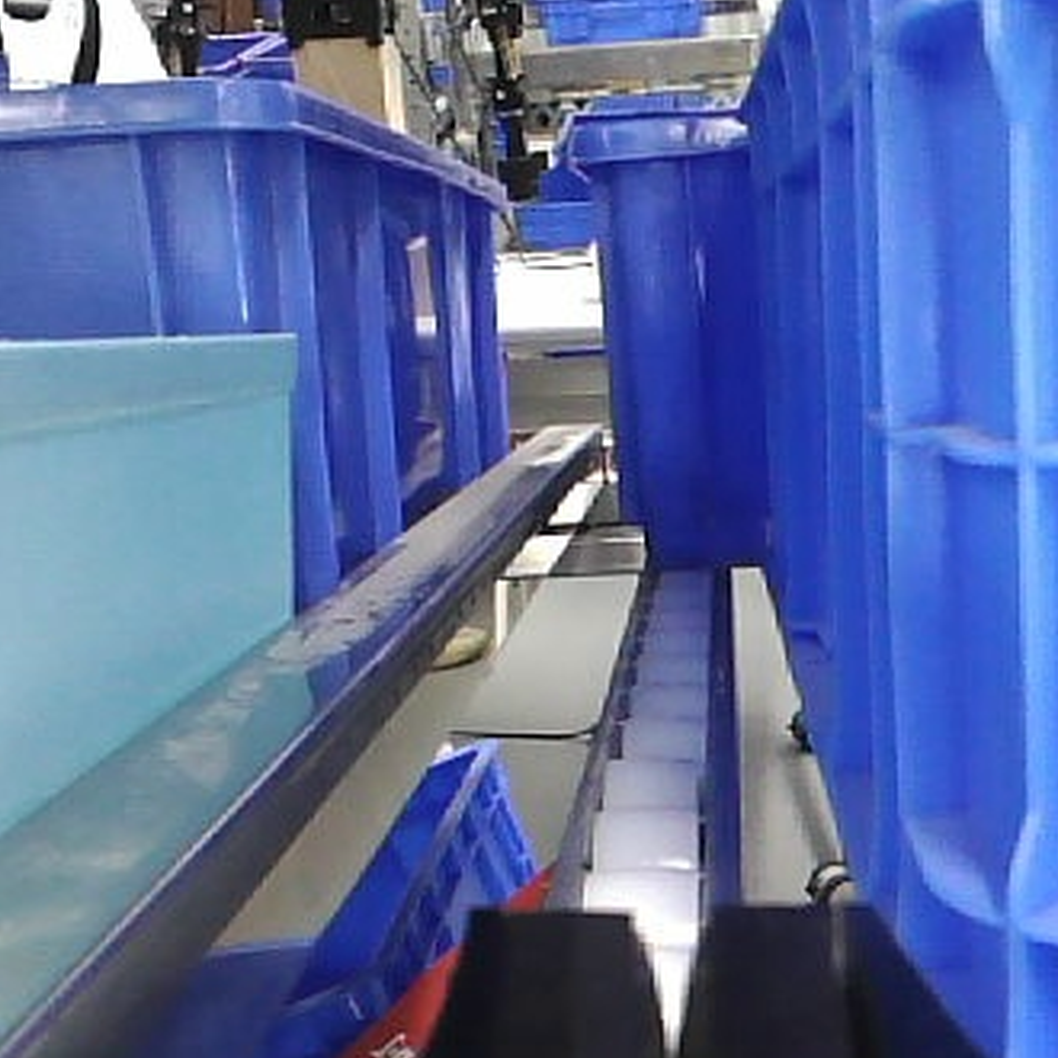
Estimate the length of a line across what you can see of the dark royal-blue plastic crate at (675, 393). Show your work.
True span ≈ 17.0 cm
Opposite edges: (657, 117), (687, 565)
Span in pixels = √((687 - 657)² + (565 - 117)²) = 449 px
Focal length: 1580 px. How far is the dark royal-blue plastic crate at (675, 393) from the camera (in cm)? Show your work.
Depth = focal length × true span / span in pixels = 1580 × 17.0 / 449 = 59.8 cm
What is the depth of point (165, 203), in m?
0.464
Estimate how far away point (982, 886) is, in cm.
21.4
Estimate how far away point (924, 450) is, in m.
0.219
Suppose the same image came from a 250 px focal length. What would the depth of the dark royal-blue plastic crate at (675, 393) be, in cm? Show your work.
Depth = focal length × true span / span in pixels = 250 × 17.0 / 449 = 9.5 cm
